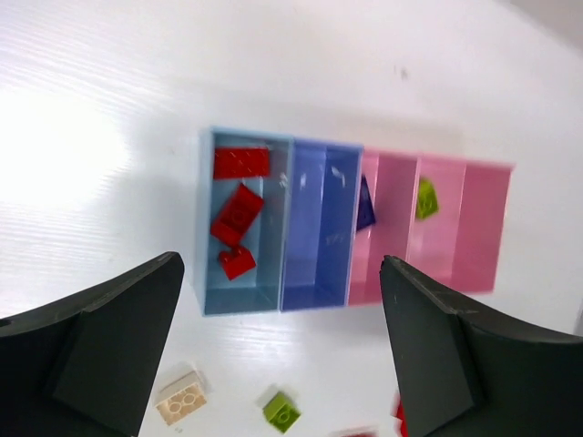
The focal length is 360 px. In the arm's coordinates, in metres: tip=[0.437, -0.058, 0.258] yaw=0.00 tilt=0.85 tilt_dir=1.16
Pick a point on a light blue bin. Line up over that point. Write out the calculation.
Light blue bin: pixel (253, 291)
Where the gripper would land: (200, 216)
Error right in the picture ≈ 0.061 m
Error up in the picture ≈ -0.089 m
Picture right, in the arm's axes = (cos(yaw), sin(yaw)) = (cos(0.00), sin(0.00)) = (1.000, 0.000)
Picture up, in the arm's axes = (-sin(yaw), cos(yaw)) = (0.000, 1.000)
Move = error right × picture right + error up × picture up = 0.061 × (1.000, 0.000) + (-0.089) × (0.000, 1.000) = (0.061, -0.089) m
New position = tip + move = (0.437, -0.058) + (0.061, -0.089) = (0.498, -0.147) m
Distance to move = √(0.061² + (-0.089)²) = 0.108 m
Already lined up (within 0.02 m)? 0.108 ≥ 0.02, so no
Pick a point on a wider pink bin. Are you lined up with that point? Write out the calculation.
Wider pink bin: pixel (454, 246)
Where the gripper would land: (200, 216)
Error right in the picture ≈ 0.366 m
Error up in the picture ≈ -0.063 m
Picture right, in the arm's axes = (cos(yaw), sin(yaw)) = (cos(0.00), sin(0.00)) = (1.000, 0.000)
Picture up, in the arm's axes = (-sin(yaw), cos(yaw)) = (0.000, 1.000)
Move = error right × picture right + error up × picture up = 0.366 × (1.000, 0.000) + (-0.063) × (0.000, 1.000) = (0.366, -0.063) m
New position = tip + move = (0.437, -0.058) + (0.366, -0.063) = (0.803, -0.121) m
Distance to move = √(0.366² + (-0.063)²) = 0.371 m
Lined up (within 0.02 m)? 0.371 ≥ 0.02, so no
